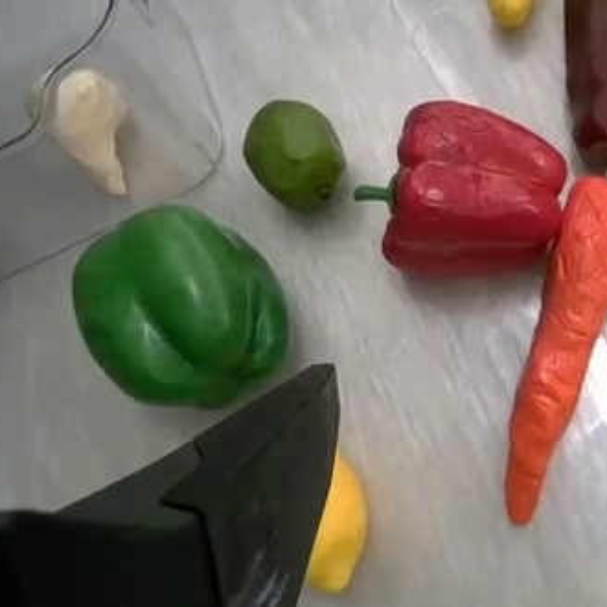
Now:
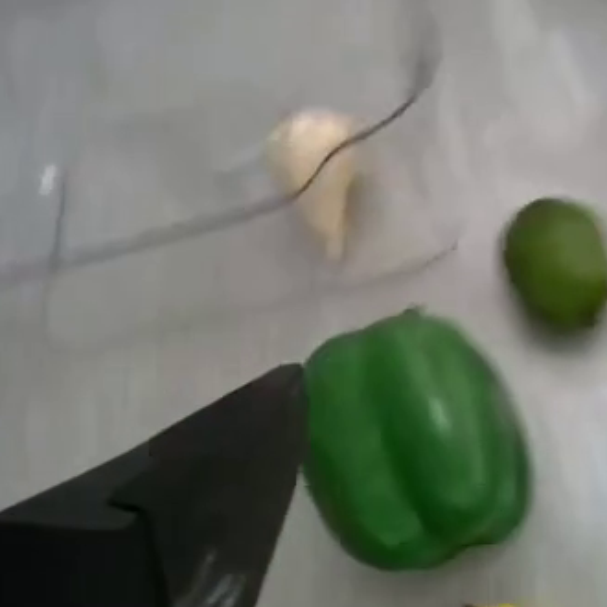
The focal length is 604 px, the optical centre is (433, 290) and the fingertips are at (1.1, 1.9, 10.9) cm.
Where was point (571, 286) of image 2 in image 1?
[296, 165]
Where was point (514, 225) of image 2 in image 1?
[248, 129]
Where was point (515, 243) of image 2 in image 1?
[249, 143]
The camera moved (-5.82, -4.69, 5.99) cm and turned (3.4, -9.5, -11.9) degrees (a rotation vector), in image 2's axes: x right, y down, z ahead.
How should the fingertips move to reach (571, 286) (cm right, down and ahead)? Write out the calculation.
In image 1: (296, 165)
Lens distortion: small
With the camera's turn undone = (296, 165) rotated by (-3.4, 9.5, 11.9) degrees = (423, 189)
Parallax in x = 423 − 571 = -148 px
Pixels from centre = 423 − 433 = -10 px
Depth = (focal length × move right − pixels from centre × move ahead) / parallax = (604 × (-5.82) − (-10) × 5.99) / (-148) = (-3515.28 − (-59.9)) / (-148) = -3455.38 / (-148) = 23.3 cm
Right of the camera = (x − centre x) × depth / focal length = (571 − 433) × 23.3 / 604 = 5.3 cm
Down from the camera = (y − centre y) × depth / focal length = (286 − 290) × 23.3 / 604 = -0.2 cm
From the fingertips = (right, down, depth) − fingertips = (5.3, -0.2, 23.3) − (1.1, 1.9, 10.9) = (4.2, -2.1, 12.4) cm
Between the fingers? no
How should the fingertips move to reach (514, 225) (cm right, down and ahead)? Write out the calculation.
In image 1: (248, 129)
Lens distortion: small
With the camera's turn undone = (248, 129) rotated by (-3.4, 9.5, 11.9) degrees = (386, 148)
Parallax in x = 386 − 514 = -128 px
Pixels from centre = 386 − 433 = -47 px
Depth = (focal length × move right − pixels from centre × move ahead) / parallax = (604 × (-5.82) − (-47) × 5.99) / (-128) = (-3515.28 − (-281.53)) / (-128) = -3233.75 / (-128) = 25.3 cm
Right of the camera = (x − centre x) × depth / focal length = (514 − 433) × 25.3 / 604 = 3.4 cm
Down from the camera = (y − centre y) × depth / focal length = (225 − 290) × 25.3 / 604 = -2.7 cm
From the fingertips = (right, down, depth) − fingertips = (3.4, -2.7, 25.3) − (1.1, 1.9, 10.9) = (2.3, -4.6, 14.4) cm
Between the fingers? no
